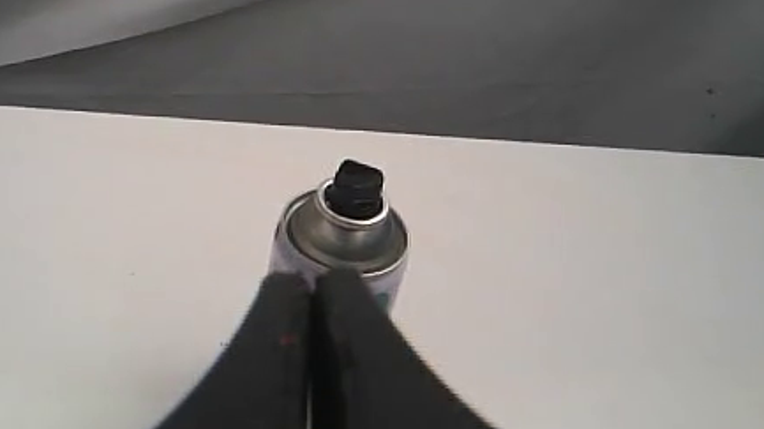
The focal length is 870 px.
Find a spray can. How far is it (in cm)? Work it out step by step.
Position in the image: (339, 225)
Edges: (287, 207), (407, 248)
Span in pixels = √((407 − 287)² + (248 − 207)²) = 127 px
Physical span ≈ 5.5 cm
Depth = focal length × physical span ÷ span in pixels = 870 × 5.5 ÷ 127 = 37.7 cm
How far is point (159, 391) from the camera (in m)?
0.455
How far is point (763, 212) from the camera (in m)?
0.673
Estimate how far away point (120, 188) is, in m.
0.578
